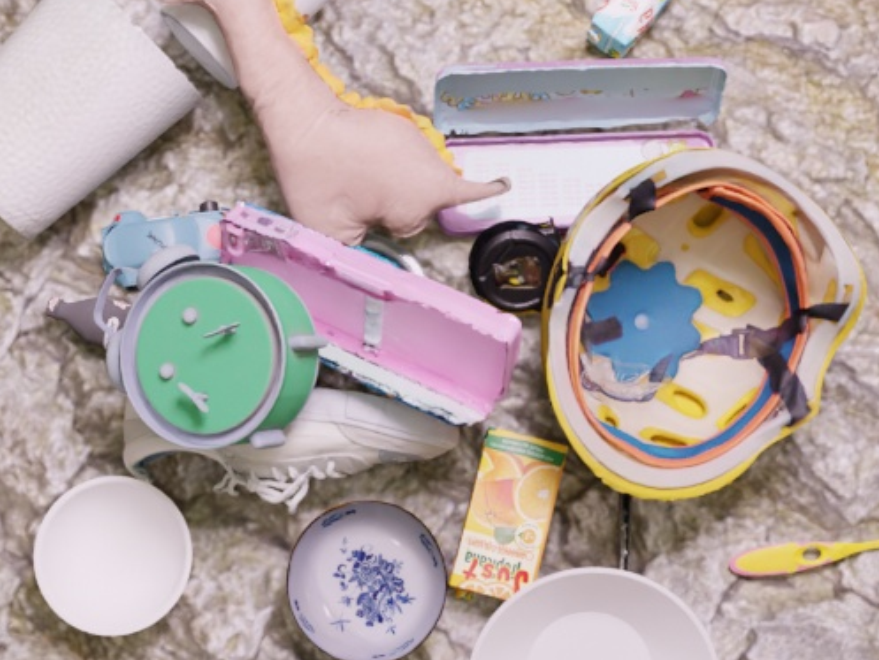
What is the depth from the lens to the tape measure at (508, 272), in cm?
118.2
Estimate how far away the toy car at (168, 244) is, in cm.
119.9
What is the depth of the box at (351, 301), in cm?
112.3
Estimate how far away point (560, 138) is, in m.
1.17
